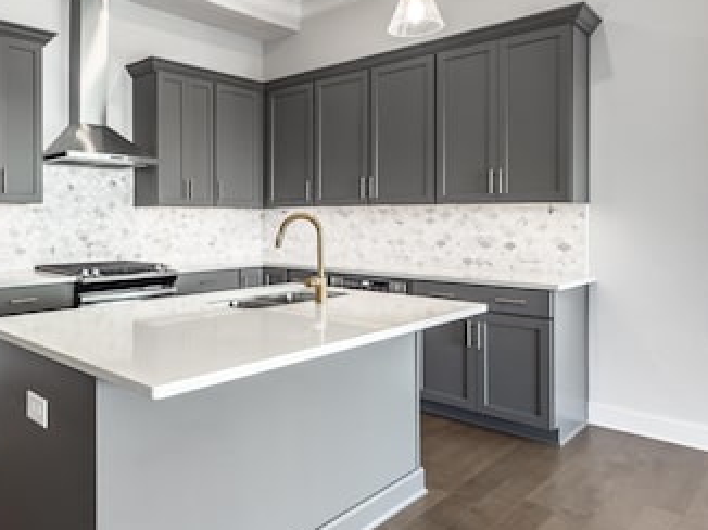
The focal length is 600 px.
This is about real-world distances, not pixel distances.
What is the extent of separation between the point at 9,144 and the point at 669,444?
4.23 meters

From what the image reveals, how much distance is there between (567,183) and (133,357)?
10.0 ft

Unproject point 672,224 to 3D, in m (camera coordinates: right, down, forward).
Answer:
(1.70, -0.25, 3.85)

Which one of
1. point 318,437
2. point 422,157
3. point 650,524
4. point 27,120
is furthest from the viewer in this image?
point 422,157

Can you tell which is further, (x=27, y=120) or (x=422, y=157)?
(x=422, y=157)

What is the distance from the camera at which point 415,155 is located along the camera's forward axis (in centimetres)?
438

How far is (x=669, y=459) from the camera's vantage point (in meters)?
3.64

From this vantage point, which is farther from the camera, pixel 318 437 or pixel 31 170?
pixel 31 170

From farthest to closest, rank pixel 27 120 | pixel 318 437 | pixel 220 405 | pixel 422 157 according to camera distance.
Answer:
1. pixel 422 157
2. pixel 27 120
3. pixel 318 437
4. pixel 220 405

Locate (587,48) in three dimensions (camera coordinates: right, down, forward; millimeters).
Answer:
(1354, -1335, 4002)

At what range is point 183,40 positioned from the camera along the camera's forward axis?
15.9 ft

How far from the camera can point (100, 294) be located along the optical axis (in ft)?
11.4

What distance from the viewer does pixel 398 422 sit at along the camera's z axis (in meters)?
2.77

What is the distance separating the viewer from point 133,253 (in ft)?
14.8

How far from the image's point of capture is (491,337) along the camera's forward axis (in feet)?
12.6

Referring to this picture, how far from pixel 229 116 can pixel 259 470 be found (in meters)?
3.57

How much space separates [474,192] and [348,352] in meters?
2.09

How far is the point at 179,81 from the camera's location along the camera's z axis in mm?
4453

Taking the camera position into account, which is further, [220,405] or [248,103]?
[248,103]

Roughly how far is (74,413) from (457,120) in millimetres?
3296

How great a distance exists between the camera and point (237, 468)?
6.27 ft

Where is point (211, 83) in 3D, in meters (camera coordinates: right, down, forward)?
(-1.19, -1.50, 4.71)

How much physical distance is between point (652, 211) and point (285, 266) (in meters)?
2.47
